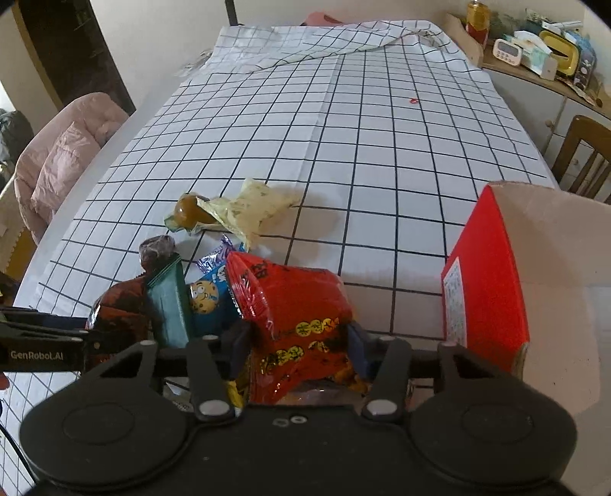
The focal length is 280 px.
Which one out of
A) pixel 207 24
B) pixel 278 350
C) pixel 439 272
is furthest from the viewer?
pixel 207 24

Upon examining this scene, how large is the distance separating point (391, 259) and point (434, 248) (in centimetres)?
4.4

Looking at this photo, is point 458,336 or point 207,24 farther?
point 207,24

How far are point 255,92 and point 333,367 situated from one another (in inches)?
19.34

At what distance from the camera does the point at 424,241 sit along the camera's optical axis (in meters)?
0.245

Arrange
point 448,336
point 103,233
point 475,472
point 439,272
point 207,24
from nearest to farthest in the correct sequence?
point 475,472, point 448,336, point 439,272, point 103,233, point 207,24

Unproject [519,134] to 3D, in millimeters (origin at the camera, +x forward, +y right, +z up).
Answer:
(322, 353, 202)

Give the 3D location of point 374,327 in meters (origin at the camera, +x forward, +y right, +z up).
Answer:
(0.211, 0.057, -0.052)

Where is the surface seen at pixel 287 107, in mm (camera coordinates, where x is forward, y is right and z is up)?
(403, -20, 241)

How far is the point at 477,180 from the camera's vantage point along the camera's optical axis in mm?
278

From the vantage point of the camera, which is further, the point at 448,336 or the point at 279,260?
the point at 279,260

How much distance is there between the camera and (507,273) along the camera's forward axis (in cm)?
11.1

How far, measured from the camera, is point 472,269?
0.507ft

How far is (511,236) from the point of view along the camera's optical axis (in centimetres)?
16.2

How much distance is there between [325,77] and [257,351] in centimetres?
51.2

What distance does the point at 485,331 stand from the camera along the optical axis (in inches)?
5.04

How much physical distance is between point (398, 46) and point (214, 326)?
0.732 meters

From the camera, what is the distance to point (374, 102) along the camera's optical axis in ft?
1.269

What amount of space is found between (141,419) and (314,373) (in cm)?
9.8

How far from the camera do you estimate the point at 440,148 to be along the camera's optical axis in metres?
0.314

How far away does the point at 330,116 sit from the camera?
0.372 meters

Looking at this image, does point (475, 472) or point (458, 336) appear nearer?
point (475, 472)

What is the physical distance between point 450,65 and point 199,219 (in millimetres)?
629
